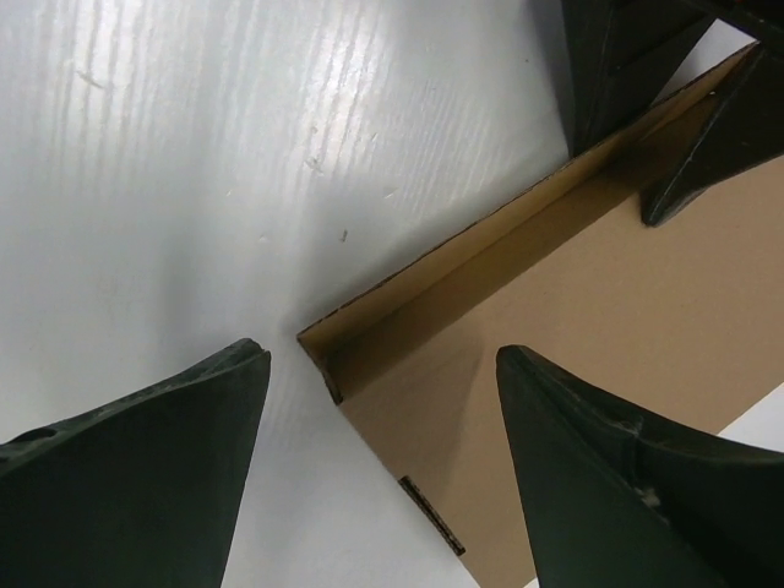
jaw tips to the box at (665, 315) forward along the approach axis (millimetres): 31
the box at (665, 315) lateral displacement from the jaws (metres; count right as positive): +0.11
